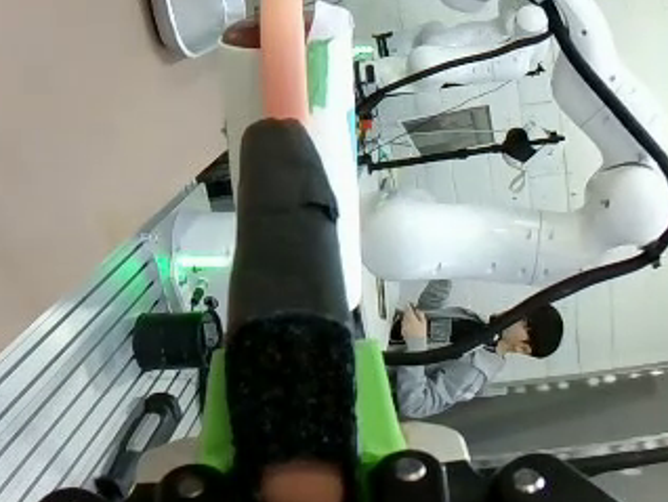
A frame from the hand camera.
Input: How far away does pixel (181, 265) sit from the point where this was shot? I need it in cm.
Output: 109.0 centimeters
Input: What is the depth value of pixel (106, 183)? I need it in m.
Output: 0.665 meters
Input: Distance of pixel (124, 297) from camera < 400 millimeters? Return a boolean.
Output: false
